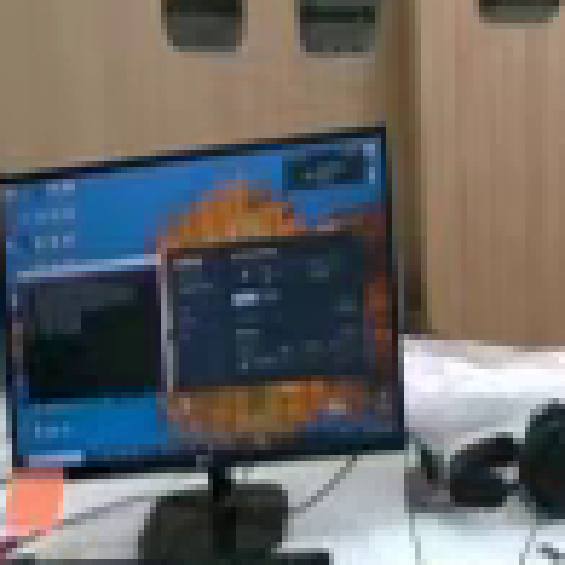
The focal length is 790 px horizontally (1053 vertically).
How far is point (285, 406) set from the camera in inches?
41.57

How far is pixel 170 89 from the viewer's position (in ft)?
8.857

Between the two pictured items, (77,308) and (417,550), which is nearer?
(417,550)

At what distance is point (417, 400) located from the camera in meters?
1.105

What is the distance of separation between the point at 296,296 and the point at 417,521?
28.1 centimetres

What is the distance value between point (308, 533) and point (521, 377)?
1.176 feet

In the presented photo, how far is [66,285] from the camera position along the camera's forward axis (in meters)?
1.090

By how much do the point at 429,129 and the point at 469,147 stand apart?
0.454ft

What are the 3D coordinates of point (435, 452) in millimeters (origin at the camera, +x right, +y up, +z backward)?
(223, -188, -1146)

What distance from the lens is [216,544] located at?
103.4 centimetres

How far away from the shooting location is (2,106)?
2678mm

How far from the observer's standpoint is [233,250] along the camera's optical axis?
106.4 centimetres

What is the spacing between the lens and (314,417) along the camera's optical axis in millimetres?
1052

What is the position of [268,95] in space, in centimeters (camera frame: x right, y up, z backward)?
(-4.8, 47.9, -271.7)

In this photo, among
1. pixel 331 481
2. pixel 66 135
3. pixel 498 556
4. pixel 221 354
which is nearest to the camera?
pixel 498 556

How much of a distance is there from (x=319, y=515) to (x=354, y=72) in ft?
5.957

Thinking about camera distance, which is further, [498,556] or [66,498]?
[66,498]

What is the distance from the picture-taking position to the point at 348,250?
3.433 ft

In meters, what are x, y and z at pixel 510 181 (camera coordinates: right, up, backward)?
(0.740, 0.246, -2.570)

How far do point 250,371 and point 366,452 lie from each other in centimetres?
17.4

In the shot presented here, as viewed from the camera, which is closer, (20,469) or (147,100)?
(20,469)

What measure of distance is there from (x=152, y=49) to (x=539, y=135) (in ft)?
4.241

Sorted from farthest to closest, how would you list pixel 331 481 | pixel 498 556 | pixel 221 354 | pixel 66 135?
pixel 66 135 > pixel 331 481 > pixel 221 354 > pixel 498 556
